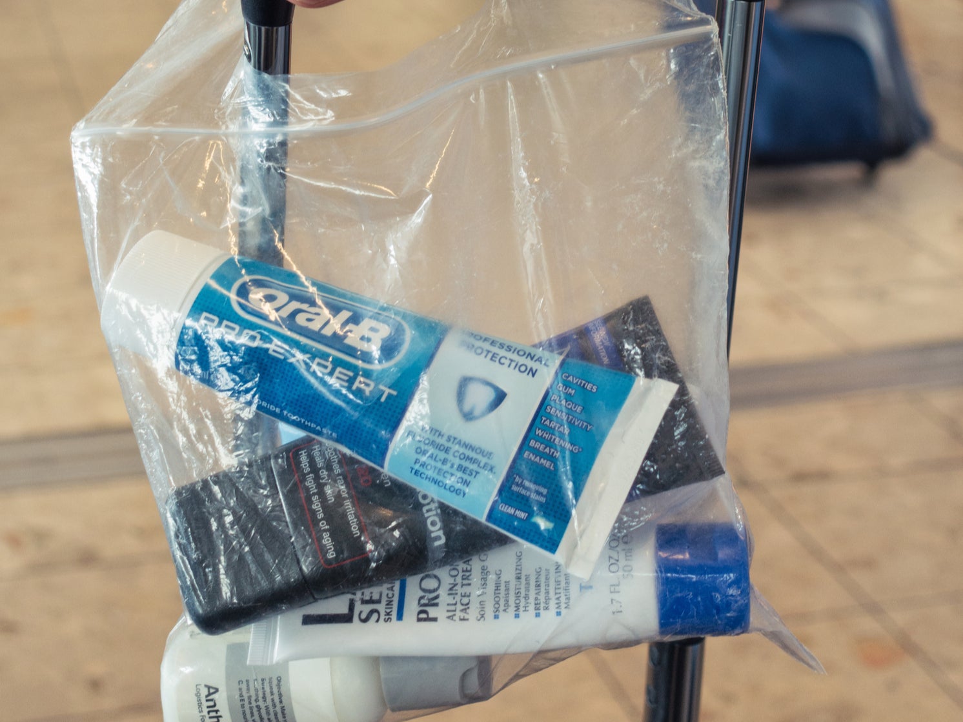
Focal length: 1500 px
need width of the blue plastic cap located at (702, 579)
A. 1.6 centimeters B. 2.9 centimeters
B. 2.9 centimeters

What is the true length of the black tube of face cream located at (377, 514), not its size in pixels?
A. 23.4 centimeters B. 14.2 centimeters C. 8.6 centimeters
B. 14.2 centimeters

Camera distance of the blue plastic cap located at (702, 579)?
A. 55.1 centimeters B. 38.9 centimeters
B. 38.9 centimeters

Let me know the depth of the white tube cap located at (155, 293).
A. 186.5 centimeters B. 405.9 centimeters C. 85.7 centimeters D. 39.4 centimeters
D. 39.4 centimeters

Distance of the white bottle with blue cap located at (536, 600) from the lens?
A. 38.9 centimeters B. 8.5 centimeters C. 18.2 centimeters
A. 38.9 centimeters

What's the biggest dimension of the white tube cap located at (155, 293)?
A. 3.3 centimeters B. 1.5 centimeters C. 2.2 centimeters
A. 3.3 centimeters

